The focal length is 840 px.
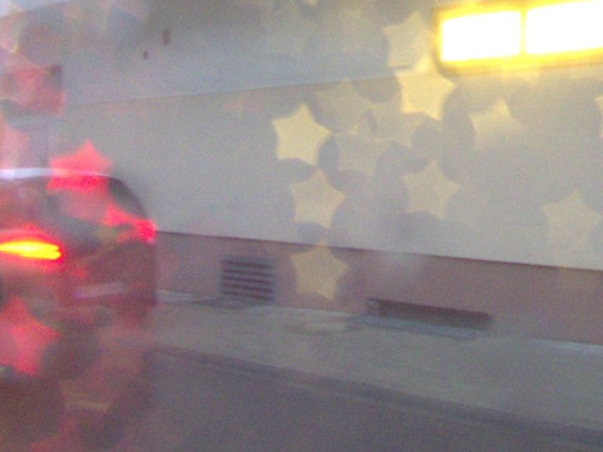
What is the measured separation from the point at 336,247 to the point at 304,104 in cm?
171

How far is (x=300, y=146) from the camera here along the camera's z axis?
9.93 metres

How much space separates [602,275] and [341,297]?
3185 millimetres

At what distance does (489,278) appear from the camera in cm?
817

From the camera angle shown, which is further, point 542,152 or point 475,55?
point 475,55

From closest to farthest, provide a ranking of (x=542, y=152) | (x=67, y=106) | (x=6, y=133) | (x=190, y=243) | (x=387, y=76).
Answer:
1. (x=542, y=152)
2. (x=387, y=76)
3. (x=190, y=243)
4. (x=67, y=106)
5. (x=6, y=133)

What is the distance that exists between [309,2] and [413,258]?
329 cm

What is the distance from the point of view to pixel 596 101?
23.8 ft

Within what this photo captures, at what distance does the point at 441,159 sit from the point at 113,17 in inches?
258

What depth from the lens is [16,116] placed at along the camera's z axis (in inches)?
598

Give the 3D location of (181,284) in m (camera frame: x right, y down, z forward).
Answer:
(-1.60, 0.77, 11.64)

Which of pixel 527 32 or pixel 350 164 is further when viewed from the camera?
pixel 350 164

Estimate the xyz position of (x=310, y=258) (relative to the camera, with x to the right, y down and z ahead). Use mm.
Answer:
(123, 368, 9902)

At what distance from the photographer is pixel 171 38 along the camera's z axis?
38.6ft

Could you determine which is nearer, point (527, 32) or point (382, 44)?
point (527, 32)

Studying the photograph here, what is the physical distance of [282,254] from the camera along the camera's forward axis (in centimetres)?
1028

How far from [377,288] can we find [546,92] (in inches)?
112

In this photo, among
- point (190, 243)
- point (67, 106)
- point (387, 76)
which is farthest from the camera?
point (67, 106)

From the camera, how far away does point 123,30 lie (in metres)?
12.6

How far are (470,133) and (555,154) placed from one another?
0.96 m

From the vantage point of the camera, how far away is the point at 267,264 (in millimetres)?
10352

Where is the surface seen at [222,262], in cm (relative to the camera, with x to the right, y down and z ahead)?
(-99, 44, 1096)

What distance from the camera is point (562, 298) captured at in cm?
757
